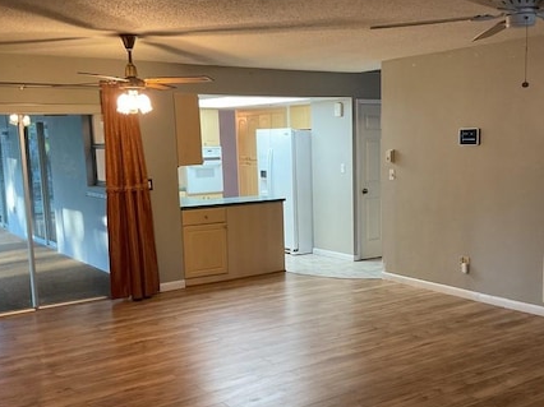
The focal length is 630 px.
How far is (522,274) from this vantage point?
547cm

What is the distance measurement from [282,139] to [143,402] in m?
5.33

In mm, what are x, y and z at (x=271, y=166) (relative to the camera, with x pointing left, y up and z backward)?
(2, 513, -8917)

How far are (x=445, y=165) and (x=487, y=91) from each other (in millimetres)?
841

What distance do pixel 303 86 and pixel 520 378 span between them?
4.65 meters

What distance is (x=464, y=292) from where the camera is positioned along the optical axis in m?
6.04

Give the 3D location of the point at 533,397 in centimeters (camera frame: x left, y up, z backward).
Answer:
(-156, -116, -362)

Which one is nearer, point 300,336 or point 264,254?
point 300,336

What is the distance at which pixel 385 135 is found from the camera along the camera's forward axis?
6864 mm

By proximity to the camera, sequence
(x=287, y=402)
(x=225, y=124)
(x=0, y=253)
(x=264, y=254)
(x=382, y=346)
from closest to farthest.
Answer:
(x=287, y=402), (x=382, y=346), (x=0, y=253), (x=264, y=254), (x=225, y=124)

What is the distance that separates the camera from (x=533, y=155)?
17.4ft

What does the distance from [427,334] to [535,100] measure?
2.20 metres

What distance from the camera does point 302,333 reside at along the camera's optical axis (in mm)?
5087

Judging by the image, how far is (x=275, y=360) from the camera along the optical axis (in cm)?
446

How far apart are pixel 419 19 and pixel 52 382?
3464 mm

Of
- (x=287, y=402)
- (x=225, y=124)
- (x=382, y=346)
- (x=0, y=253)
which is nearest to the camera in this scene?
(x=287, y=402)

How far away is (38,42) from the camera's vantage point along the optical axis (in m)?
5.21

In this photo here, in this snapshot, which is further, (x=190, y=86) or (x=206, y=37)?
(x=190, y=86)

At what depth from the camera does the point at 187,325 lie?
5.46 meters

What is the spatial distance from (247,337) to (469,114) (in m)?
2.92

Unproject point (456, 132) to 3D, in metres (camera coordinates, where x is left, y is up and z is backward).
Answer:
(-1.78, 0.69, -6.03)

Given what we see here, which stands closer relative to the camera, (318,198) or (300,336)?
(300,336)

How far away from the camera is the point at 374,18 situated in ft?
14.2
